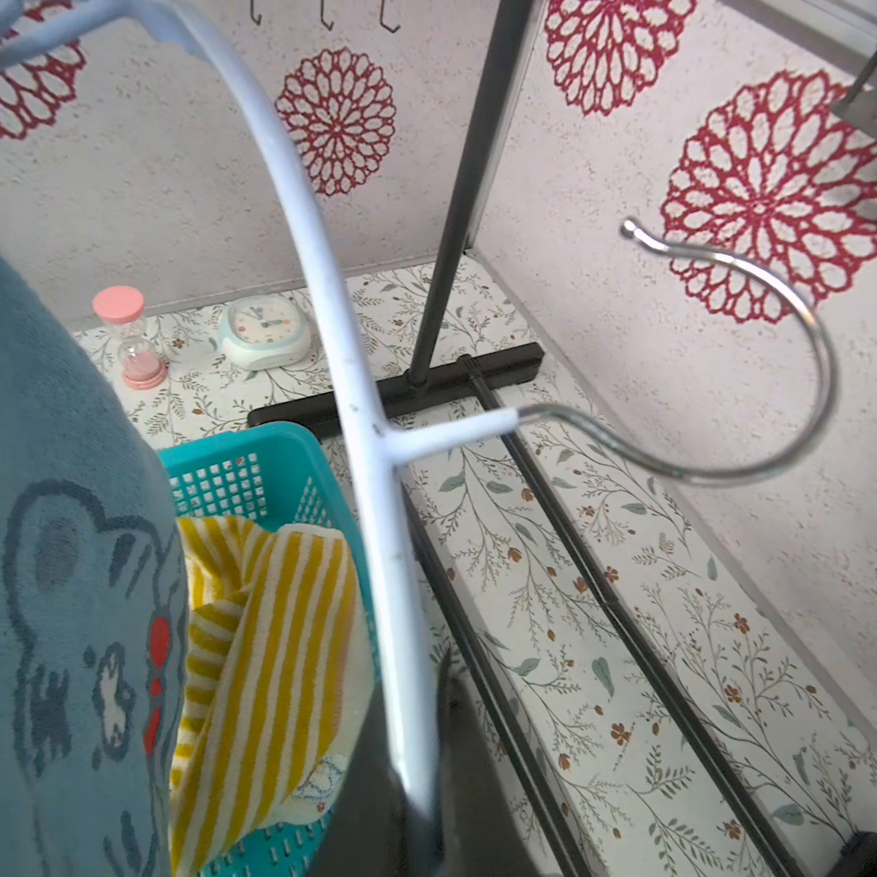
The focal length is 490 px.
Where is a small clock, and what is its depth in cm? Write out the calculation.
Location: (266, 333)
Edges: (258, 296), (270, 367)
Span in the image = sqrt((270 - 258)**2 + (367 - 296)**2) = 72 px
Physical span ~ 9.4 cm
Distance from the camera = focal length * physical span / span in the image = 490 * 9.4 / 72 = 64.0 cm
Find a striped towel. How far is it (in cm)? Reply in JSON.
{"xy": [281, 647], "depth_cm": 33.2}
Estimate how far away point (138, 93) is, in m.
0.507
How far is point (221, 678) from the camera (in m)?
0.312
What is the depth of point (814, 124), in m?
0.424
